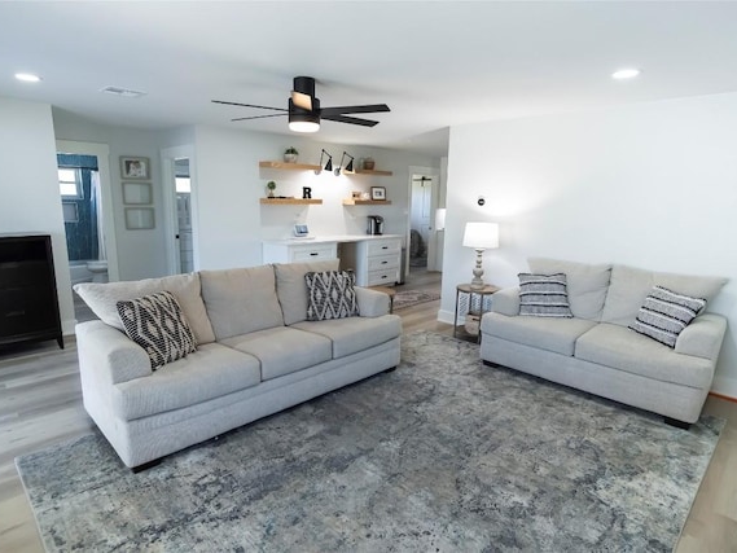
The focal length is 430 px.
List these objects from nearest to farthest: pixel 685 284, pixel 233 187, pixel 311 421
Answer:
pixel 311 421, pixel 685 284, pixel 233 187

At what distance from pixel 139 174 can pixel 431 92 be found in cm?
431

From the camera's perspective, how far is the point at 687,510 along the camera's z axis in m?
2.15

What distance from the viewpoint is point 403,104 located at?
3850 mm

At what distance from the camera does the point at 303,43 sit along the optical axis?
2361mm

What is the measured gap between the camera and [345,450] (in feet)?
8.37

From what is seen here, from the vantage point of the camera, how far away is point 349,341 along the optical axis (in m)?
3.26

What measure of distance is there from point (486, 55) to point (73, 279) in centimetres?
700

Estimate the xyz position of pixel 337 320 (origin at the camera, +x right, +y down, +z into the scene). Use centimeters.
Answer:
(-26, 37, 359)

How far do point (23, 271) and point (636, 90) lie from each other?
5.35m

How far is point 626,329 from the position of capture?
3.50 m

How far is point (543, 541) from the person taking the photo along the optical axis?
1.92 m

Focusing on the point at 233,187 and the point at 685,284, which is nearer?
the point at 685,284

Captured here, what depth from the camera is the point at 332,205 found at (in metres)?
7.01

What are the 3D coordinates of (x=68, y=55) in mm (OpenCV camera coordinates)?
(-1847, -1361, 2591)

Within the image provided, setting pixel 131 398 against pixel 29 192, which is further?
pixel 29 192

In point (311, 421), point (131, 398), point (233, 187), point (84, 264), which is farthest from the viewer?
point (84, 264)

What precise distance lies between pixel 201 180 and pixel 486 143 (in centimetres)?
338

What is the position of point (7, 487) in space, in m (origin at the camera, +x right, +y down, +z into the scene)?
(-1.85, 1.08, 2.15)

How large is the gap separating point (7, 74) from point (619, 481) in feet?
15.8

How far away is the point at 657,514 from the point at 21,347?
201 inches

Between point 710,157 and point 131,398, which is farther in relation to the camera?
point 710,157

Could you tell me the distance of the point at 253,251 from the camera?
5.94 meters
